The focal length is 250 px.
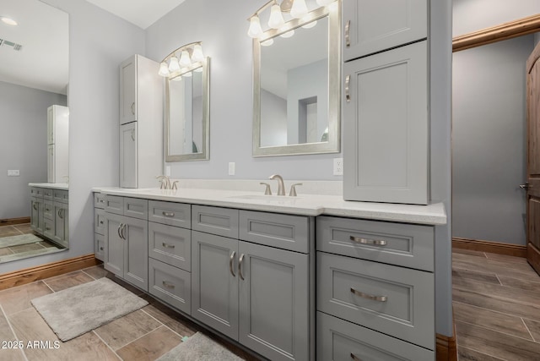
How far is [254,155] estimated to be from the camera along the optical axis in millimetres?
2082

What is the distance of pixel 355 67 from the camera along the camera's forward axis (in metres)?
1.30

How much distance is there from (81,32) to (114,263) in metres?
2.40

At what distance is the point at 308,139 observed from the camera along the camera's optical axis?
1806mm

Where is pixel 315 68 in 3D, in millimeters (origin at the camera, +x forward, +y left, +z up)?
(1781, -318, 785)

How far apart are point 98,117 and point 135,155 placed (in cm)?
63

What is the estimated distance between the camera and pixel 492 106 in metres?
3.15

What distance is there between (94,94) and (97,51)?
0.47 m

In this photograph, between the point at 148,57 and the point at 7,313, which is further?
the point at 148,57

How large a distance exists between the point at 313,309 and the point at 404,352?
1.20 ft

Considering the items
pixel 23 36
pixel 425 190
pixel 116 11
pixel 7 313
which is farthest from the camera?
pixel 116 11

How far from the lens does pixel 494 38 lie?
6.99ft

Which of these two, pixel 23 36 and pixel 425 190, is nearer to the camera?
pixel 425 190

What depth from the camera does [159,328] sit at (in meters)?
1.63

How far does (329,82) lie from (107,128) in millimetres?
2554

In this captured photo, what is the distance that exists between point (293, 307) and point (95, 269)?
2.52 m

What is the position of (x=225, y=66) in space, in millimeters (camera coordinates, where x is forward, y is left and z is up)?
(2303, 404, 1038)

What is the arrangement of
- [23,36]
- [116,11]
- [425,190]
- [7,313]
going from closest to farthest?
[425,190], [7,313], [23,36], [116,11]

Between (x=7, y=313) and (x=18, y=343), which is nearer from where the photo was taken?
(x=18, y=343)

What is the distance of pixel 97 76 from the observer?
280 cm

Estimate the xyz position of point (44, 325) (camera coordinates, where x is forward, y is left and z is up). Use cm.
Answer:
(166, 148, -94)

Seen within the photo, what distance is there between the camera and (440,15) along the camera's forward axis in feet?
4.38

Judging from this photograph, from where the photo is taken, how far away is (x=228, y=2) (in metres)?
2.28
